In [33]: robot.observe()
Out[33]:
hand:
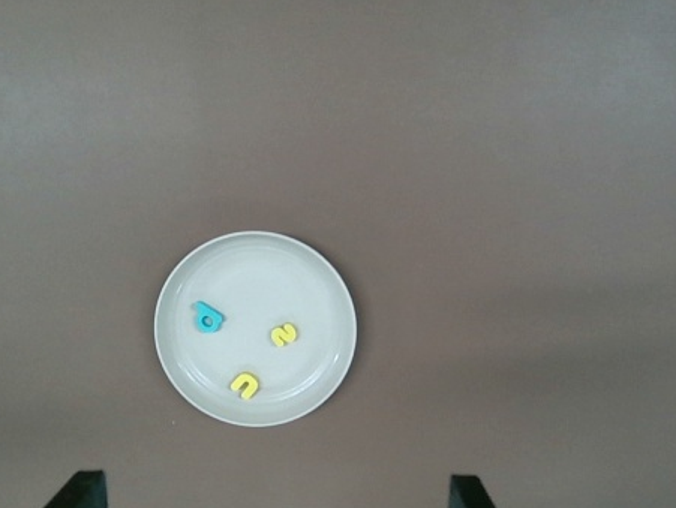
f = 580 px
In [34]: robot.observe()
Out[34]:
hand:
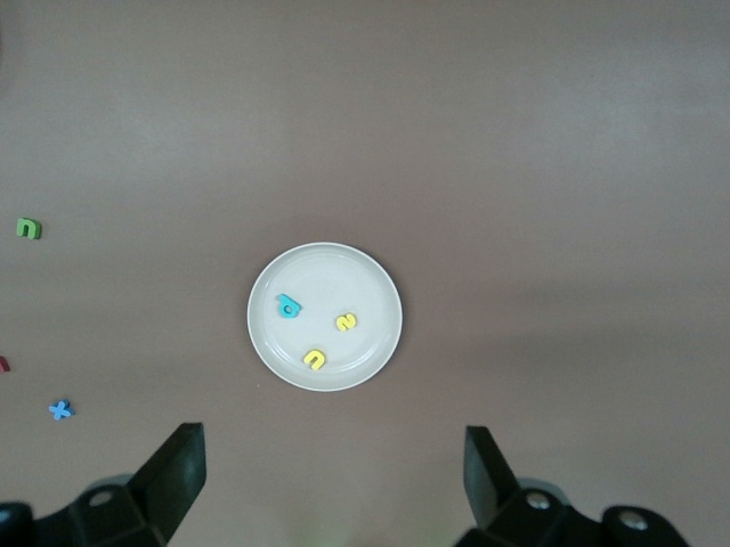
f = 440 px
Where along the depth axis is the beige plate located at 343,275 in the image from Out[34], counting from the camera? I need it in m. The camera is 0.573m from the beige plate located at 343,275 in the image from Out[34].
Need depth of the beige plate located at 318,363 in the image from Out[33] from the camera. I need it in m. Its depth is about 0.586m.
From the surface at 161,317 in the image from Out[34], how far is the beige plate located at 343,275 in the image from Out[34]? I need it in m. The distance is about 0.254m.
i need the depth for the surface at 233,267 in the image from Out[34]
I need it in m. Around 0.578m.
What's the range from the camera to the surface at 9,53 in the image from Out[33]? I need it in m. The depth is 0.543m.
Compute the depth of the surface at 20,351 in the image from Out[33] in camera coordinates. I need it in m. Around 0.585m.
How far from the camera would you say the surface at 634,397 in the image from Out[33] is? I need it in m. Roughly 0.611m.
